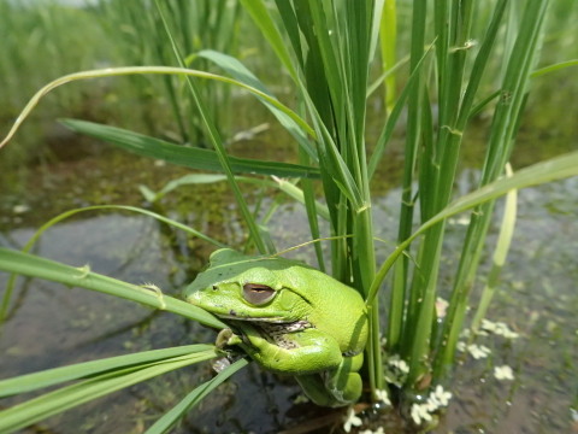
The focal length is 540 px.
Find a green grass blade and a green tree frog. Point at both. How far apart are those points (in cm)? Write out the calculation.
Green grass blade: at (183, 151), depth ≈ 15.5 cm
Green tree frog: at (288, 321), depth ≈ 15.2 cm
Difference in the image plane ≈ 5.7 cm
Depth difference = 15.5 - 15.2 = 0.3 cm
Straight-line distance = sqrt(difference in the image plane^2 + depth difference^2) = sqrt(5.7^2 + 0.3^2) = 5.7 cm
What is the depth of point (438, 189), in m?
0.16
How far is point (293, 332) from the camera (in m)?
0.15
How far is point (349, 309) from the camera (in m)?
0.15
